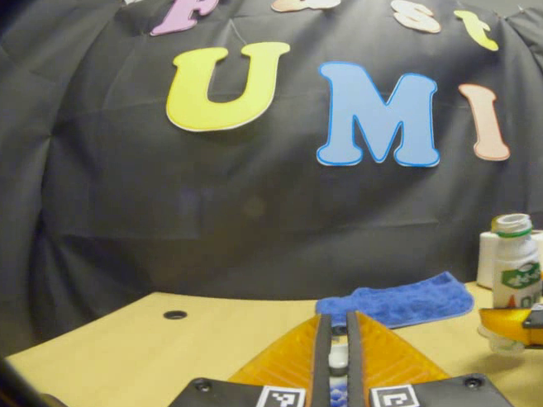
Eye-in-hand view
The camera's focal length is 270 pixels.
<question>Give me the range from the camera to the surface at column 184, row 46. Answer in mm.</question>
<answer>Approximately 671 millimetres</answer>
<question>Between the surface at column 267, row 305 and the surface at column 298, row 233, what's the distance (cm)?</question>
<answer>Approximately 22.7 centimetres</answer>
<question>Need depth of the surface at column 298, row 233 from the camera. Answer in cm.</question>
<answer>Approximately 65.3 centimetres</answer>
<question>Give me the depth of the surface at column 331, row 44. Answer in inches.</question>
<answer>Approximately 25.6 inches</answer>
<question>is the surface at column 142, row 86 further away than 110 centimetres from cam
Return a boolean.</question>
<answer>False</answer>
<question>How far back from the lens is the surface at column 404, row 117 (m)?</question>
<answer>Approximately 0.634 metres</answer>
